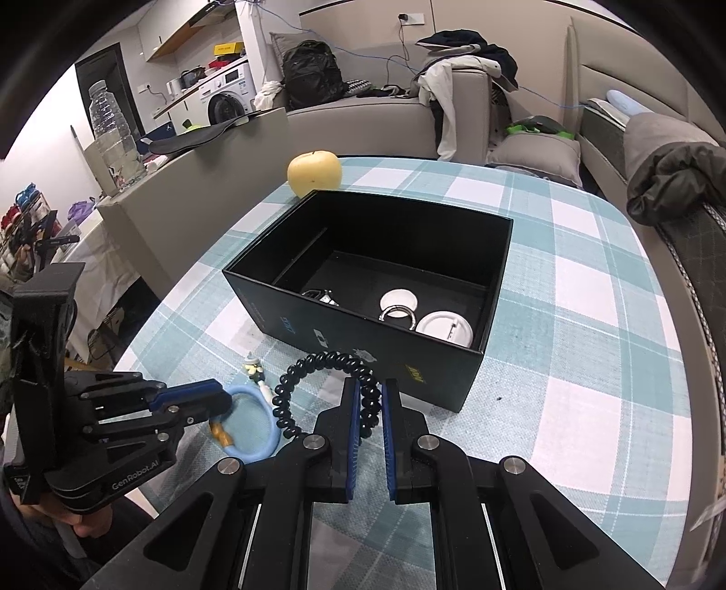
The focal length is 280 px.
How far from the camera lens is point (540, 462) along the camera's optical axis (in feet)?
0.442

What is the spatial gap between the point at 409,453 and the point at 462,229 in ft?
0.561

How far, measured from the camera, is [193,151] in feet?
1.004

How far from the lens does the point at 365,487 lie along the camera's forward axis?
144 millimetres

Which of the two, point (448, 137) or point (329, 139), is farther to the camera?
point (329, 139)

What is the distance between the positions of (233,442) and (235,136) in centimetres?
45.2

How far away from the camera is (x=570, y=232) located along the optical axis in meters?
0.271

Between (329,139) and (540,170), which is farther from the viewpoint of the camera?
(329,139)

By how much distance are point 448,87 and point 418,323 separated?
1.186 metres

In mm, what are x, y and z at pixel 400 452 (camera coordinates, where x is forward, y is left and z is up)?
(76, -9, -41)

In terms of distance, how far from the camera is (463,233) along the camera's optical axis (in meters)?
0.199

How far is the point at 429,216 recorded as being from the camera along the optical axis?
20.2cm

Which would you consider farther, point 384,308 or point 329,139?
point 329,139

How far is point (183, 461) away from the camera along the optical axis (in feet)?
0.520

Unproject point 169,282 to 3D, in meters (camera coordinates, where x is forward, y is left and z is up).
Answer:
(0.376, 0.339, 0.054)

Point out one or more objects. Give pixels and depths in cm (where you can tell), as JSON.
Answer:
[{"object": "checked tablecloth", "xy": [590, 318], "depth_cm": 19.3}, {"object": "metal ring", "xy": [399, 316]}, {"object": "black box", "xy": [472, 368], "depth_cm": 12.2}, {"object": "black spiral band", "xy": [291, 377]}, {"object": "orange clasp", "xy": [220, 434], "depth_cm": 16.9}]

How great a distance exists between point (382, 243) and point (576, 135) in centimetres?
167.2

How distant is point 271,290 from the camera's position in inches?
6.21
